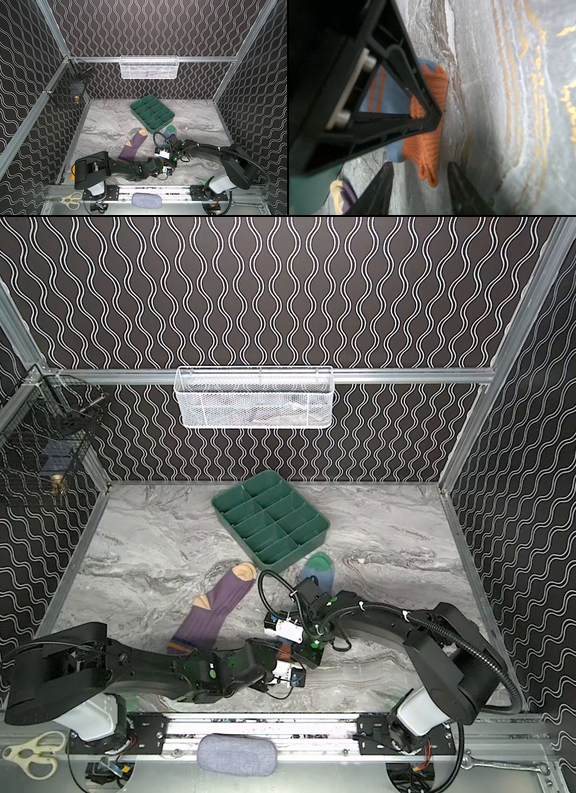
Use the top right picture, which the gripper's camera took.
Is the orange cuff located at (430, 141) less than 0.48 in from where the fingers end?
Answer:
No.
